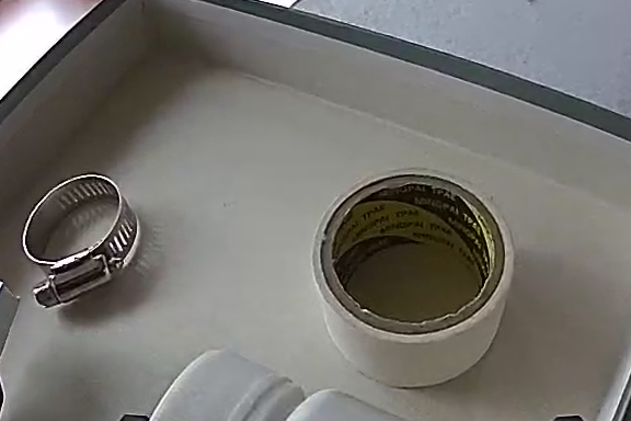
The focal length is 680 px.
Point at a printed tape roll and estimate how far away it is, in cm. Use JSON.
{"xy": [414, 260], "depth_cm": 18.4}
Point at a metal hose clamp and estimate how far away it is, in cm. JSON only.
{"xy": [73, 275], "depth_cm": 18.3}
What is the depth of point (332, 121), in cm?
21.8
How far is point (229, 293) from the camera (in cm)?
18.8
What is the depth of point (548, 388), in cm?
16.6
